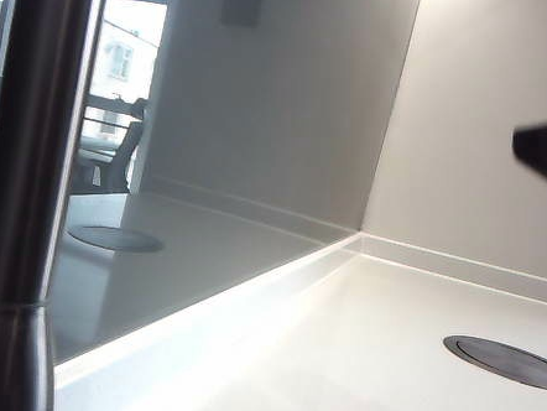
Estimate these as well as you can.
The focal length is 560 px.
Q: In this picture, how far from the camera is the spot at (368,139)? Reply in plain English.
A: Relative to the camera, the spot at (368,139) sits at a depth of 1123 mm.
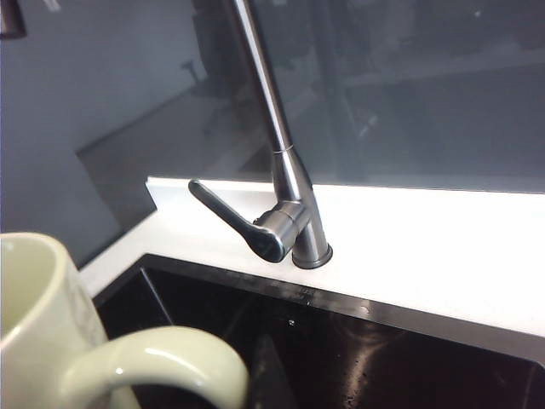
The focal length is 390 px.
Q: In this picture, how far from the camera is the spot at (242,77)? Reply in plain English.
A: Relative to the camera, the spot at (242,77) sits at a depth of 453 mm.
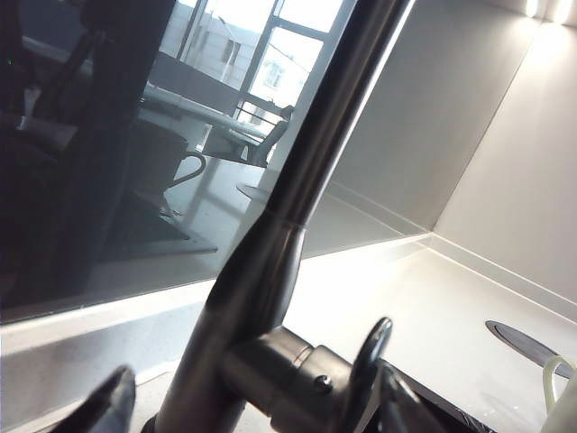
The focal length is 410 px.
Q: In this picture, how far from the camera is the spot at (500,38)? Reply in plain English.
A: Relative to the camera, the spot at (500,38) sits at a depth of 848 mm.
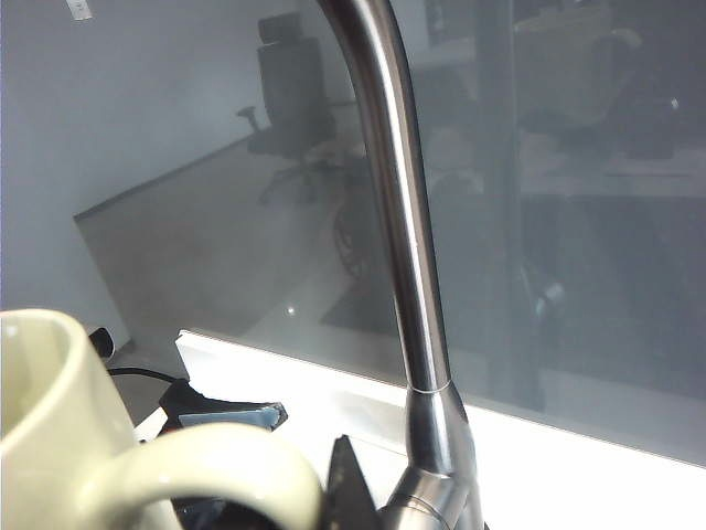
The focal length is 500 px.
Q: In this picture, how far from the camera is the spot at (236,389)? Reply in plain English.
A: Relative to the camera, the spot at (236,389) sits at a depth of 509 mm.
